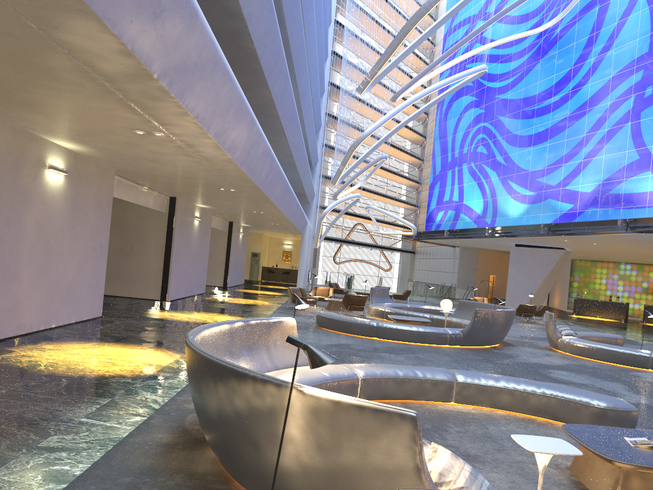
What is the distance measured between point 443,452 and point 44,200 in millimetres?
9116

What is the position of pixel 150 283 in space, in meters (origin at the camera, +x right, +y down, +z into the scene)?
(-5.77, 0.63, 18.55)

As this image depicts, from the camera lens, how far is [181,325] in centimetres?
1298

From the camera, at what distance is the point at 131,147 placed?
9988 millimetres

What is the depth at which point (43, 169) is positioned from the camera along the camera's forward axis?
9942 millimetres

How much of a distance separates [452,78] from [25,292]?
77.3ft

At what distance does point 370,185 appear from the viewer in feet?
177

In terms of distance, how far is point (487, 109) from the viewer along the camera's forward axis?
1463 inches

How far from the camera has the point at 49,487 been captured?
393cm

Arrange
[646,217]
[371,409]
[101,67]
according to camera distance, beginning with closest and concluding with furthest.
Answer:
[371,409]
[101,67]
[646,217]

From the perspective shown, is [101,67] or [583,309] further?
[583,309]

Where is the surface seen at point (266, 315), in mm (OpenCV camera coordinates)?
(-1822, 1546, 17084)

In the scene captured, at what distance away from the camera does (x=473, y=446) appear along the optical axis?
578 centimetres

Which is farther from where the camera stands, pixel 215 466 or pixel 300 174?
pixel 300 174

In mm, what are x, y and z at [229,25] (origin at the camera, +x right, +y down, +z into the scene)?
(-2125, -5242, 12430)

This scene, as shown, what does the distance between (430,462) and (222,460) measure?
174 centimetres

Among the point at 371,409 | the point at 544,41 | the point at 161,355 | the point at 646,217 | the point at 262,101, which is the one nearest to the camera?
the point at 371,409

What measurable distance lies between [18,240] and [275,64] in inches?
283

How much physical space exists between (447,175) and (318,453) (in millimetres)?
40019

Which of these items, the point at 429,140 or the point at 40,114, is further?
the point at 429,140

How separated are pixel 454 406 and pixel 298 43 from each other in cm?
1497

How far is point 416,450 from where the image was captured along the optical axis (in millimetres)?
2975

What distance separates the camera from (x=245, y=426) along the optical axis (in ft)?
12.1
